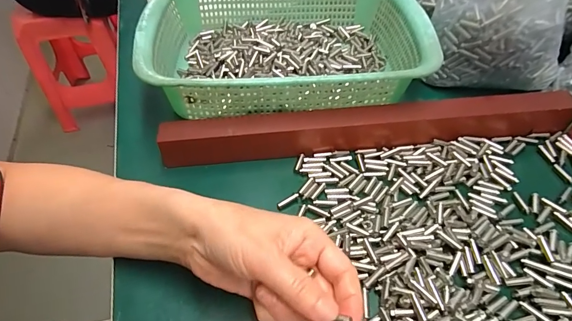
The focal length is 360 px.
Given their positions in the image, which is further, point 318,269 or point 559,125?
point 559,125

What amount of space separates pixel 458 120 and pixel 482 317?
0.579 feet

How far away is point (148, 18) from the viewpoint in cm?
37.1

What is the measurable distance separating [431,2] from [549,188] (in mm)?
242

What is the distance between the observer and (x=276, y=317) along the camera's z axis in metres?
0.22

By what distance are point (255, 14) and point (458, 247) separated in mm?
370

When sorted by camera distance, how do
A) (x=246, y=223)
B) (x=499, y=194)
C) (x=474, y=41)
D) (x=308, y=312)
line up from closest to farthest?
(x=308, y=312) → (x=246, y=223) → (x=499, y=194) → (x=474, y=41)

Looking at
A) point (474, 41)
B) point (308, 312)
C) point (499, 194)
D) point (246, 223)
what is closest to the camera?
point (308, 312)

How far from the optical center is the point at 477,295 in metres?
0.26

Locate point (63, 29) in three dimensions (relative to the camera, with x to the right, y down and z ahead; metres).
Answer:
(-0.747, -0.441, 1.165)

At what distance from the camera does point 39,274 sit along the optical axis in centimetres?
63.7

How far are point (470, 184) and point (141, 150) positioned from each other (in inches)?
12.85

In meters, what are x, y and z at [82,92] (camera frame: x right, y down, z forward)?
(-0.774, -0.260, 1.332)

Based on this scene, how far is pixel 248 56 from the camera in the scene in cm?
38.5

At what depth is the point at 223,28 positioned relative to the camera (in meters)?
0.48

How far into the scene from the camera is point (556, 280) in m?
0.27

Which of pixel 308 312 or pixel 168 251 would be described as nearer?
pixel 308 312

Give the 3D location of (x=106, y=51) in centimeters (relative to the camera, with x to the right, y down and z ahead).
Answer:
(-65.1, -39.5, 126.5)

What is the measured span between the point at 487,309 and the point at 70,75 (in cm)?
185.1

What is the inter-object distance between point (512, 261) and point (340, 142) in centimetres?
16.9

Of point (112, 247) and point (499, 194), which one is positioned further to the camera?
point (499, 194)

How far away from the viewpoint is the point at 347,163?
347 mm

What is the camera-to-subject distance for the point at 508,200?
0.32 m
